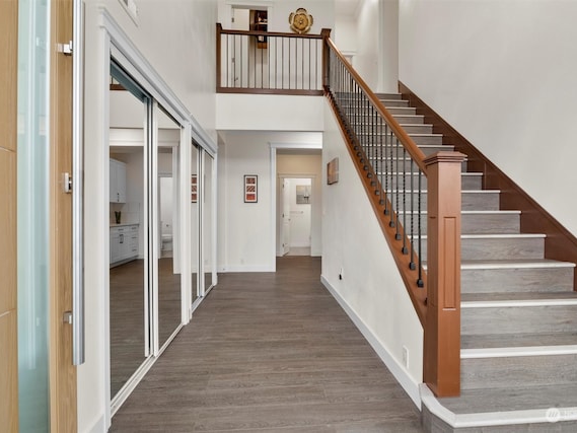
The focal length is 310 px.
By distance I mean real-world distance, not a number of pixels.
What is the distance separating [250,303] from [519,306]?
2.90 metres

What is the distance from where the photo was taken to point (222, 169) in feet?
19.7

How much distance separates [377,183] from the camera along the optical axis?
2729 mm

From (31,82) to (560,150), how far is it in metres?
3.19

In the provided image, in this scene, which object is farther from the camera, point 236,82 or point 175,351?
point 236,82

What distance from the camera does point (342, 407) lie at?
1899mm

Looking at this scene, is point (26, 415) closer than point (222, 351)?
Yes

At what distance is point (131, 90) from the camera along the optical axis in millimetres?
2144

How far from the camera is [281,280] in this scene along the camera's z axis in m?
5.33

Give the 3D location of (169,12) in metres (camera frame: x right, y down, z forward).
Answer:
(-1.00, -1.72, 2.63)

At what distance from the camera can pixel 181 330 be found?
10.2 feet

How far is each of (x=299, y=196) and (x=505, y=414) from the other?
8.93 m

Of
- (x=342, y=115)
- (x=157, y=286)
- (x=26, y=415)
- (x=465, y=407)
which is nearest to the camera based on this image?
(x=26, y=415)

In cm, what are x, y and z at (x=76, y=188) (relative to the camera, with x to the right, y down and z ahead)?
(-91, -12, 134)

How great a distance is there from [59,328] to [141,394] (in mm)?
1012

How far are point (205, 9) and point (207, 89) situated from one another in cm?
101

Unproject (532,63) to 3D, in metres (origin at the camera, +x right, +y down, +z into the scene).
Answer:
(2.00, -1.25, 2.48)

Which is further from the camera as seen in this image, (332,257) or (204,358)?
(332,257)

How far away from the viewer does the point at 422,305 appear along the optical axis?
1807mm

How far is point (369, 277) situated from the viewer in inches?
111

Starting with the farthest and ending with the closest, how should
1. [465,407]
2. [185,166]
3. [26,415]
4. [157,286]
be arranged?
1. [185,166]
2. [157,286]
3. [465,407]
4. [26,415]

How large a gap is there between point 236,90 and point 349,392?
4.40 metres

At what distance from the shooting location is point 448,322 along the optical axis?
5.30 ft
